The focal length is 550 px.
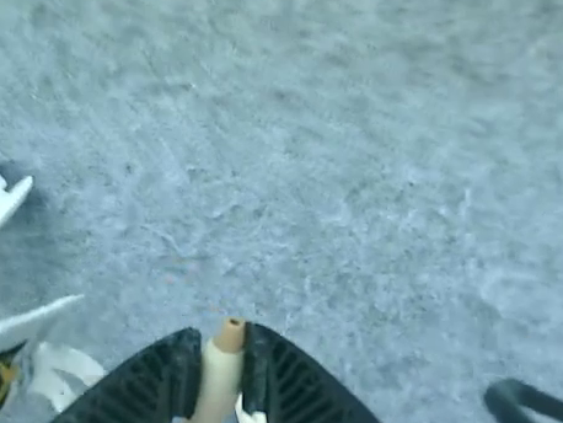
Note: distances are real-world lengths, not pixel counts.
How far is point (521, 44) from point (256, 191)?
0.097 meters

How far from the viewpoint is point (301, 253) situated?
0.653ft

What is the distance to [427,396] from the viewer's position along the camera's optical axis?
20.3 cm

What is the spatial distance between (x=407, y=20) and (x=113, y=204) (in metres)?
0.120

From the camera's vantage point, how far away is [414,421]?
20.5cm

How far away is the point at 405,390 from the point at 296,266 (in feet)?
0.200

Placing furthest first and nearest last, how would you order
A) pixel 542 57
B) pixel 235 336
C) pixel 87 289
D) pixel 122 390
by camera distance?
pixel 87 289 > pixel 542 57 > pixel 235 336 > pixel 122 390

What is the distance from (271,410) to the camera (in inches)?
3.99

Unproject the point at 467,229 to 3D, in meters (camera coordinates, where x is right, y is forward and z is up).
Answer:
(0.063, 0.192, -0.006)

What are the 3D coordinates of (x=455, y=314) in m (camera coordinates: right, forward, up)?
(0.061, 0.197, -0.036)

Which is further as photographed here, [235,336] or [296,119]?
[296,119]

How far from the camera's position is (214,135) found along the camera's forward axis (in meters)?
0.196

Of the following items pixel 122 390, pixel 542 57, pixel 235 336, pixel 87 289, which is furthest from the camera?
pixel 87 289

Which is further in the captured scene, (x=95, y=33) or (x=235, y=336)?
(x=95, y=33)

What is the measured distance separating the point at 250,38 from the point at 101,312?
0.381 feet

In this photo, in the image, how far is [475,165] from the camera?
0.619 ft

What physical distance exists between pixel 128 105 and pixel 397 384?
141 millimetres

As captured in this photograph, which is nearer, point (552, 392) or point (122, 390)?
point (122, 390)

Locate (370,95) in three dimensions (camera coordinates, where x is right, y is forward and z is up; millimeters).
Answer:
(30, 189, 39)

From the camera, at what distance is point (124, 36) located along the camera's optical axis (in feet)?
0.646

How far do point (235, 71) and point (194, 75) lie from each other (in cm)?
1.4

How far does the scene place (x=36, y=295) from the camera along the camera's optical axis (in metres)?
0.213

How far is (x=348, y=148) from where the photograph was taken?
0.192m
